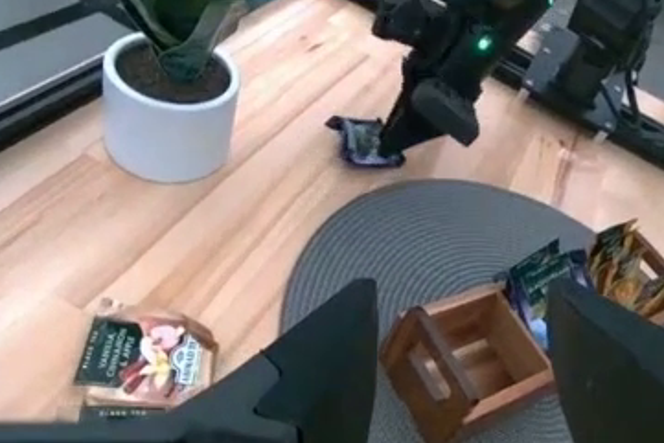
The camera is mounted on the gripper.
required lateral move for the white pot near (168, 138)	left
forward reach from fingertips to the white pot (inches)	13
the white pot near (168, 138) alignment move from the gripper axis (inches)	left: 7, down: 2
